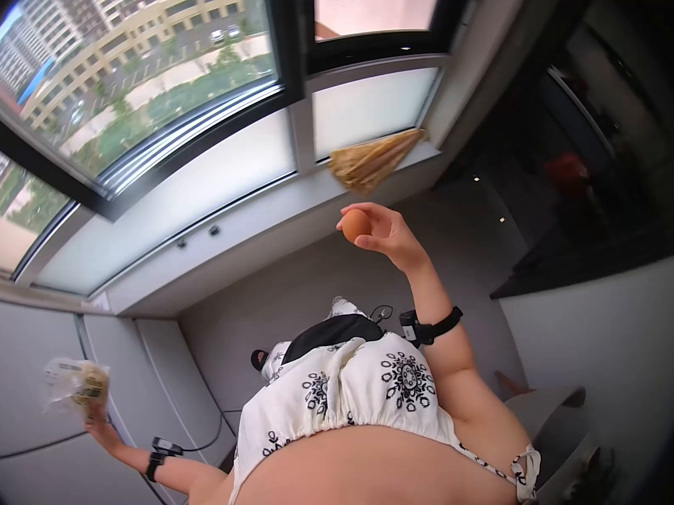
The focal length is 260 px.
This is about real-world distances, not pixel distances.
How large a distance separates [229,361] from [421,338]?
4.193 feet

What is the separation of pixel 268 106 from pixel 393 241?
0.372 meters

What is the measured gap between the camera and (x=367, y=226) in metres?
0.382

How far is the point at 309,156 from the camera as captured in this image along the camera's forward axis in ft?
3.013

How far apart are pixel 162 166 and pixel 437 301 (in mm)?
573

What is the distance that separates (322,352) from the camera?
1.311ft

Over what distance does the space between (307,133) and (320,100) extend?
5.71 inches

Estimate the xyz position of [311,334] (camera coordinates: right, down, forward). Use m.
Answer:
(-0.055, 0.182, 0.556)

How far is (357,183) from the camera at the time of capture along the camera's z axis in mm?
967

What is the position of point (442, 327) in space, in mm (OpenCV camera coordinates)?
(177, 122, 391)

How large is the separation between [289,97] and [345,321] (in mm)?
505

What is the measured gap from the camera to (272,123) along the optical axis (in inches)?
27.03

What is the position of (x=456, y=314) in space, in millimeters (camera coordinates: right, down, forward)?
(202, 102, 395)

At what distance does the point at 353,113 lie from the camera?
0.798 meters

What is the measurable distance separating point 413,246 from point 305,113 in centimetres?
54.7

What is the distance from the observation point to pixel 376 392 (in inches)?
9.17

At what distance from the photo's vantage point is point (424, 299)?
0.401 metres

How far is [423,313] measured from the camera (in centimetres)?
40.7
